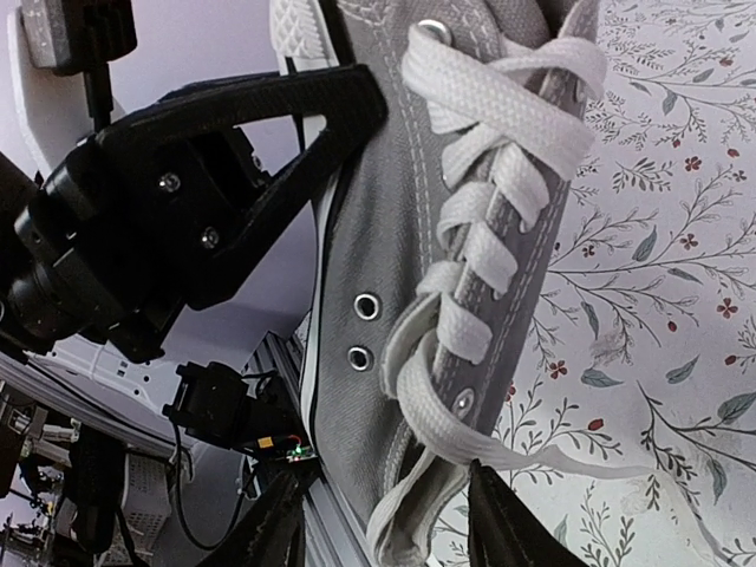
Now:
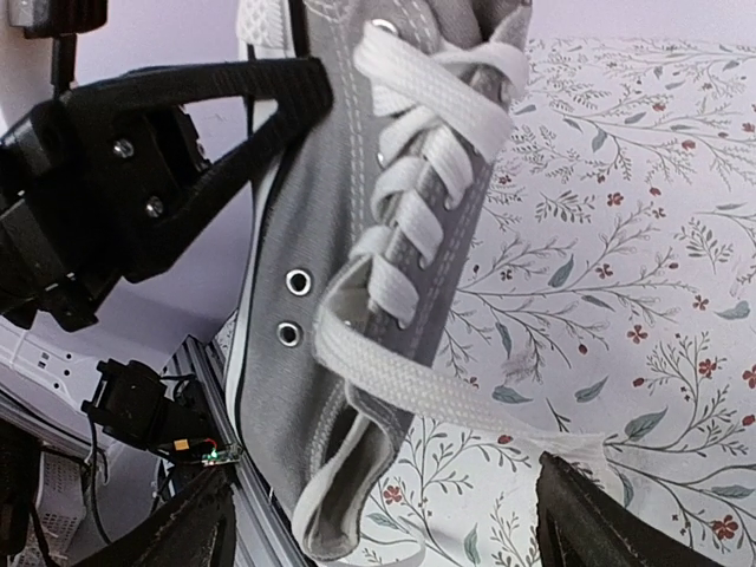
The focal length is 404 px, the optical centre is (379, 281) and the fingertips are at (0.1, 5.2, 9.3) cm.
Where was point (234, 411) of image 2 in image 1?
[309, 425]
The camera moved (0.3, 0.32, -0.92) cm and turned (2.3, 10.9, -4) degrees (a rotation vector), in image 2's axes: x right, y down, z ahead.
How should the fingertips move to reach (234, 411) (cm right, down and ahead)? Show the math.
Match in image 1: (309, 425)
Lens distortion: too large to triangulate
Depth by eye ≈ 14.1 cm
Right of the camera ≈ -5.5 cm
Down from the camera ≈ 4.9 cm
Offset = (right, down, depth) − fingertips = (-5.5, 4.9, 14.1) − (0.1, 5.2, 9.3) = (-5.6, -0.3, 4.8) cm
Is that point where the fingertips would close? no
